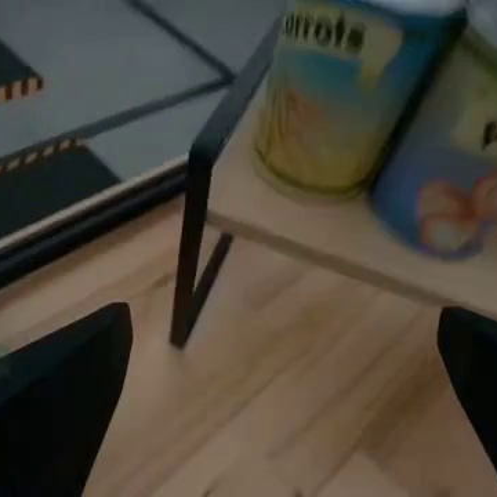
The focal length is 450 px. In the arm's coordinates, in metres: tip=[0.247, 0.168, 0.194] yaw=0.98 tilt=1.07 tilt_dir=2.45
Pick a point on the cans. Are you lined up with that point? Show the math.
Cans: at (363, 95)
Where the gripper would land if lowered vertically: below the image
Gap right in the image ≈ 0.031 m
Gap up in the image ≈ 0.100 m
Image right, in the arm's axes = (cos(yaw), sin(yaw)) = (cos(0.98), sin(0.98)) = (0.557, 0.830)
Image up, in the arm's axes = (-sin(yaw), cos(yaw)) = (-0.830, 0.557)
Move = gap right × image right + gap up × image up = 0.031 × (0.557, 0.830) + 0.100 × (-0.830, 0.557) = (-0.066, 0.081) m
Target = tip + move = (0.247, 0.168) + (-0.066, 0.081) = (0.181, 0.249) m
Distance to move = √((-0.066)² + 0.081²) = 0.104 m
Lined up (within 0.02 m)? 0.104 ≥ 0.02, so no
